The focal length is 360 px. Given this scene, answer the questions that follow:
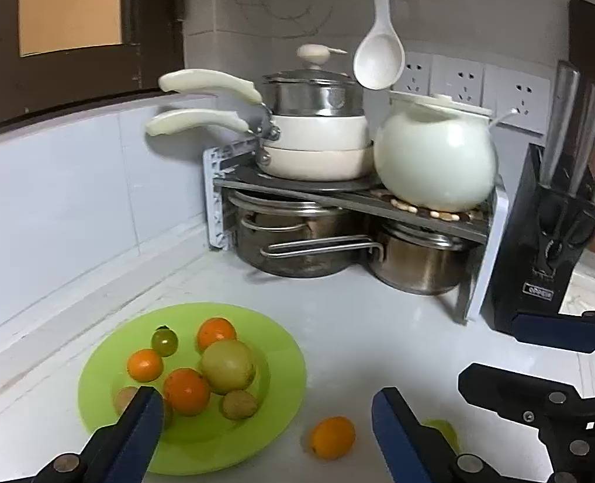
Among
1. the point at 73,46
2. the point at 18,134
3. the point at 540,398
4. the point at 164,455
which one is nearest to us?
the point at 540,398

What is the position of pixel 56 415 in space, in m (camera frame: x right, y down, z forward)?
(-0.234, 0.162, 0.260)

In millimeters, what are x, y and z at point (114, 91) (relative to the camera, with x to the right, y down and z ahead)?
(-249, -223, 430)

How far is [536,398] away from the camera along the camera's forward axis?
0.328 feet

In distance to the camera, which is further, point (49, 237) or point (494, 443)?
point (49, 237)

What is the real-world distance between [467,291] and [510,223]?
131mm

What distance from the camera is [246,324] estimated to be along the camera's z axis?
1.257 feet

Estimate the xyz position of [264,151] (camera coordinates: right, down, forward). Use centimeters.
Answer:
(-4.3, -12.4, 47.9)

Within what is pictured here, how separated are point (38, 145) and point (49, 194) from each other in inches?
2.27

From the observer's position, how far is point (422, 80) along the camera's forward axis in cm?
51.6

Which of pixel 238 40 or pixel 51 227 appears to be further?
pixel 238 40

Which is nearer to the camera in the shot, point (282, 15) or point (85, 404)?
point (85, 404)

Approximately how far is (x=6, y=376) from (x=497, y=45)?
2.600 ft

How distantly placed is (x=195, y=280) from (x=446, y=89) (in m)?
0.49

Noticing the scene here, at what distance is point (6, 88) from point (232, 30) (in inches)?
13.58

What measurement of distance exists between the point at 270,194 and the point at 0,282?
350 mm

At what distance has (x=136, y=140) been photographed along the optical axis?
41.7 cm

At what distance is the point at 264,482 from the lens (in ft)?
0.75

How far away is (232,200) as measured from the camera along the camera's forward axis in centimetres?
49.1

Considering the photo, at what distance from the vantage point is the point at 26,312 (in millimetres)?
312

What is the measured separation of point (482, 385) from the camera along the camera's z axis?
0.12 metres

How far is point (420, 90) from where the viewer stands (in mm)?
522

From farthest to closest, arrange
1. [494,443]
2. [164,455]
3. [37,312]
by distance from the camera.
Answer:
[37,312]
[494,443]
[164,455]
